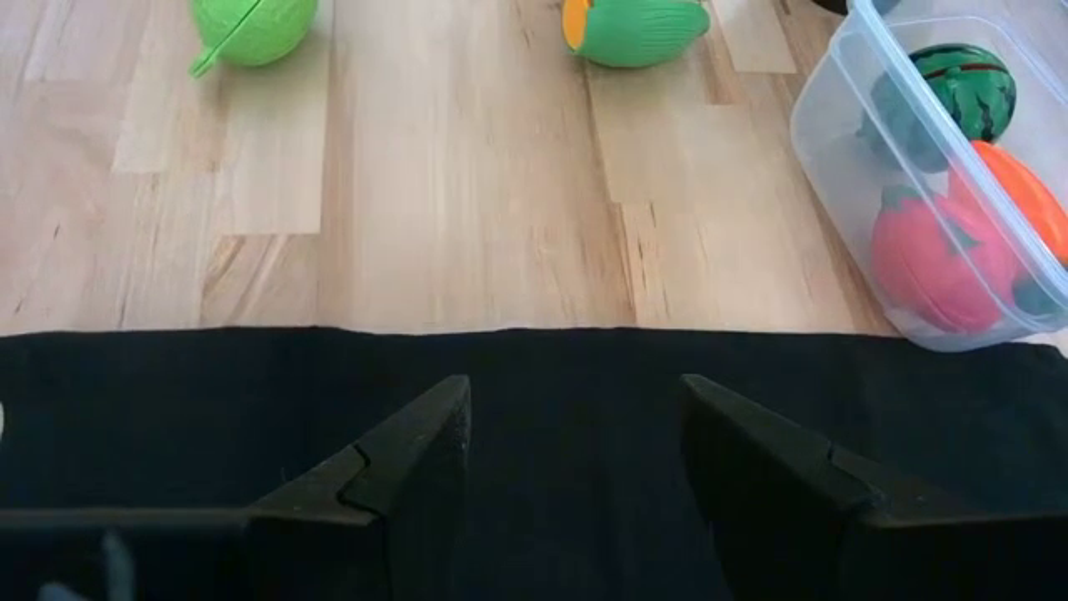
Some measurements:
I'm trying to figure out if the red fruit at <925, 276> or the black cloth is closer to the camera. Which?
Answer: the black cloth
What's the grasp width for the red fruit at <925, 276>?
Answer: roughly 62 millimeters
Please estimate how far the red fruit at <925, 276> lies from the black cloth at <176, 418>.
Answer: roughly 304 millimeters
